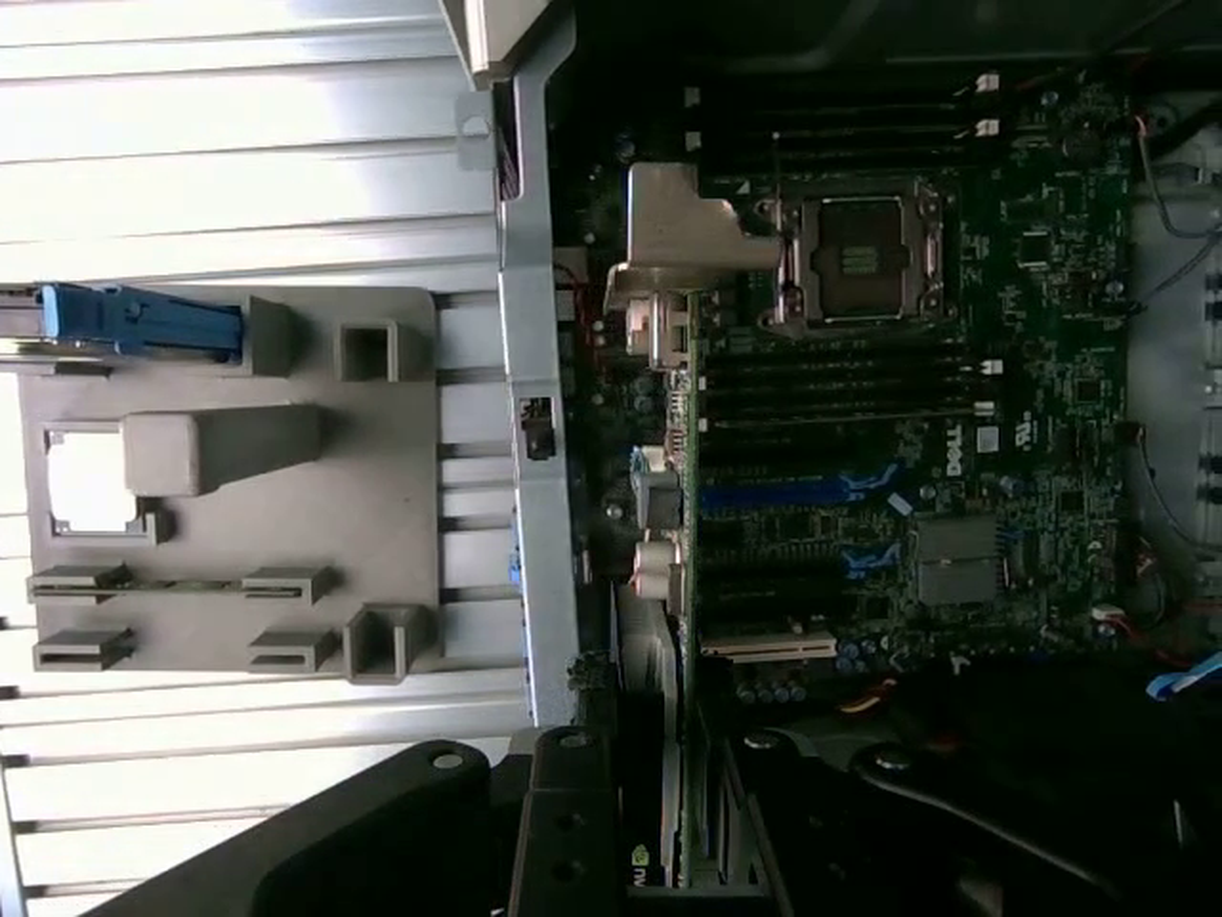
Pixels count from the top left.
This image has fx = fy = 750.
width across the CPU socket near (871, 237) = 7.3 cm
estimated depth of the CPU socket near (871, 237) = 37.5 cm
